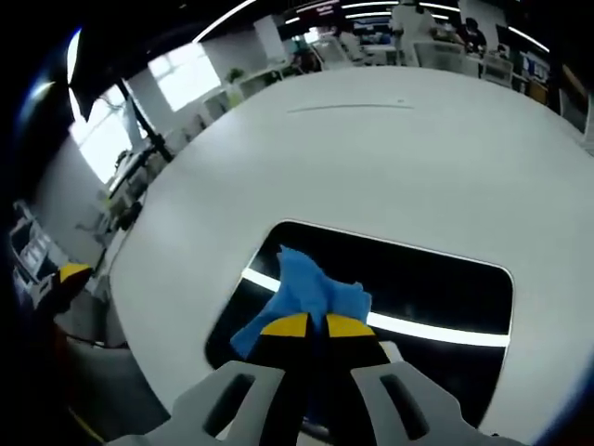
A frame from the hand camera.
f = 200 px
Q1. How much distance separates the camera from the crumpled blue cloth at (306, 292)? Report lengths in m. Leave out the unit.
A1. 0.115

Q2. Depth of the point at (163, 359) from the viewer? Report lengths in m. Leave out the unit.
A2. 0.139

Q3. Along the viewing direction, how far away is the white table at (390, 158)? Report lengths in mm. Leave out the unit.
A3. 215

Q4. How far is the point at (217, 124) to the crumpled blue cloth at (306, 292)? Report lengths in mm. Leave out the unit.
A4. 766

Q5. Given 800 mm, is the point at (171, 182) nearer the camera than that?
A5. Yes.

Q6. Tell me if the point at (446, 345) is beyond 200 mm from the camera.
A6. No.

